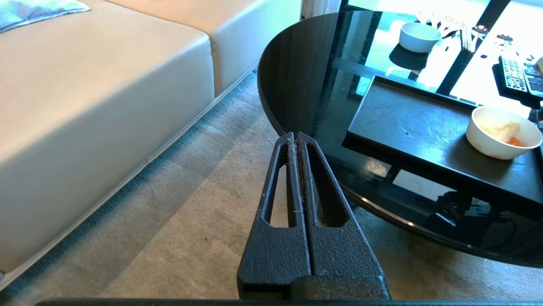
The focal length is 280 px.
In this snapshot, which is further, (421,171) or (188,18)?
(188,18)

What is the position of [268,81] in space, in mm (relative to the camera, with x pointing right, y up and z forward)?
(-8, 187, 664)

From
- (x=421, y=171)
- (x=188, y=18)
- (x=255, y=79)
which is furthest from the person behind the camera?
(x=255, y=79)

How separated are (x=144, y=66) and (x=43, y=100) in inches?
9.30

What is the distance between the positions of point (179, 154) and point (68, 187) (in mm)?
471

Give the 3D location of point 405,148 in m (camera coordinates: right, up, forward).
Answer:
(0.256, 0.022, 0.532)

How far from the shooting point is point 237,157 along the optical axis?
110.0 centimetres

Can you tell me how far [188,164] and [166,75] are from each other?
0.375 meters

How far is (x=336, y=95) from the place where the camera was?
64.7cm

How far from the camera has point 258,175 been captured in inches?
41.01

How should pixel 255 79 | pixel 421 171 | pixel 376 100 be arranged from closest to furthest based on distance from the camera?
pixel 421 171
pixel 376 100
pixel 255 79

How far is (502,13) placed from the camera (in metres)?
1.134

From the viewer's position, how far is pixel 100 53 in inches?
29.13

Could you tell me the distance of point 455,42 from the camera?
89.7 cm

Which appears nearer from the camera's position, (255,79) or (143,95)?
(143,95)

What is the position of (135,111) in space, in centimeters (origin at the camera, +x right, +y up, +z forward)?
(-36.5, 12.8, 74.0)

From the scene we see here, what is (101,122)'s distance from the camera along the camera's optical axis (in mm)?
652

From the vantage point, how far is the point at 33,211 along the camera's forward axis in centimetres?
59.4

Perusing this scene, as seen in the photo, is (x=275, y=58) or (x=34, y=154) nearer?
(x=34, y=154)

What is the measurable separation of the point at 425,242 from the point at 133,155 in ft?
3.074

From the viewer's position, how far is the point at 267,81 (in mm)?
660

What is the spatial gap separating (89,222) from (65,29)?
0.587m

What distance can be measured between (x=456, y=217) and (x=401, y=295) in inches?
17.66
